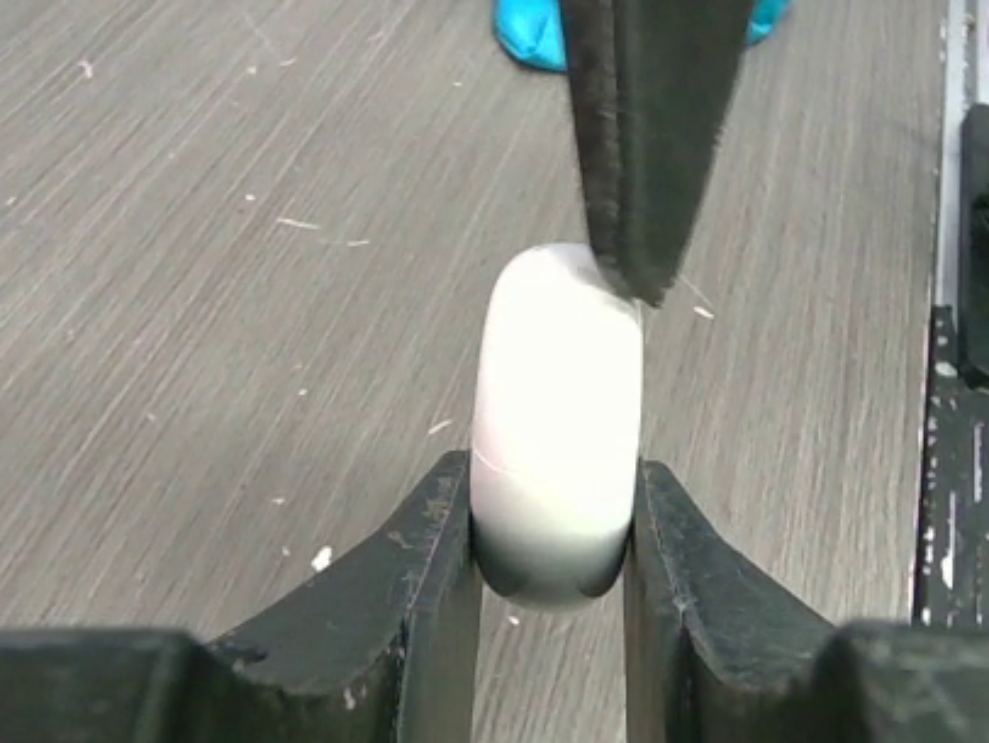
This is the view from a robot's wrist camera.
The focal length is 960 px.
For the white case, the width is 2.0 cm.
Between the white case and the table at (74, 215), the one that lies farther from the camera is the table.
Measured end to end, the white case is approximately 4.5 cm.
